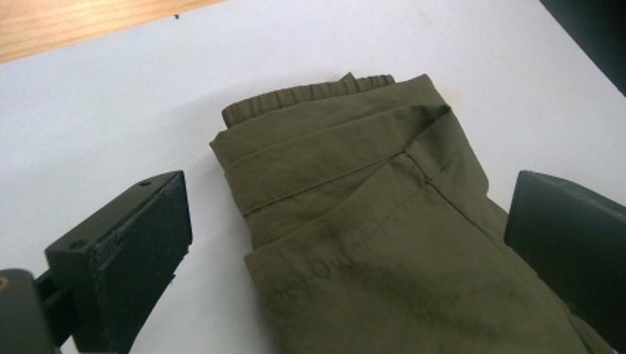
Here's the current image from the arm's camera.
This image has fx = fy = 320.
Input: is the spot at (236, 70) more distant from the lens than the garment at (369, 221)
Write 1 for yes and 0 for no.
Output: 1
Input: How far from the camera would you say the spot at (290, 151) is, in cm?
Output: Approx. 12.8 centimeters
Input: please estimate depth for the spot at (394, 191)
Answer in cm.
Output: Approx. 14.7 centimeters
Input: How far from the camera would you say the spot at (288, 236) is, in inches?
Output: Approx. 4.9 inches
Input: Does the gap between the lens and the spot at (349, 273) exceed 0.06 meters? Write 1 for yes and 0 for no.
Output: 1
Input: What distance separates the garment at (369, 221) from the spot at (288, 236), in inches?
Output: Approx. 1.5 inches
